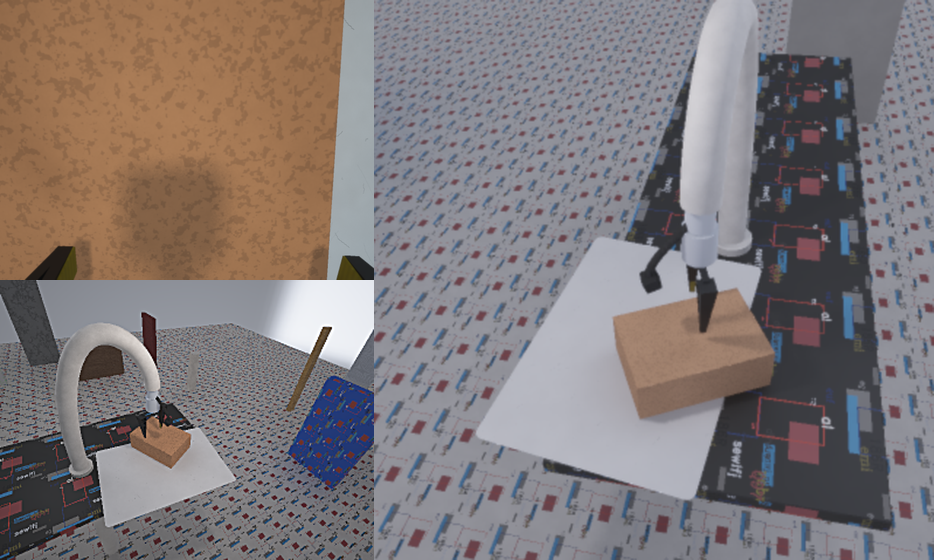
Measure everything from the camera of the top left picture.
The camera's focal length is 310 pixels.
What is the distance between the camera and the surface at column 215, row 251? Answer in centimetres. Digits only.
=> 12.7
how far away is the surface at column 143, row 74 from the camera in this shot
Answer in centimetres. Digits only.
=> 10.2
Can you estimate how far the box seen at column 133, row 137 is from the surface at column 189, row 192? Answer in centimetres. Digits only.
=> 3.0
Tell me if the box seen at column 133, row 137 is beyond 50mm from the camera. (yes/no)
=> Yes.
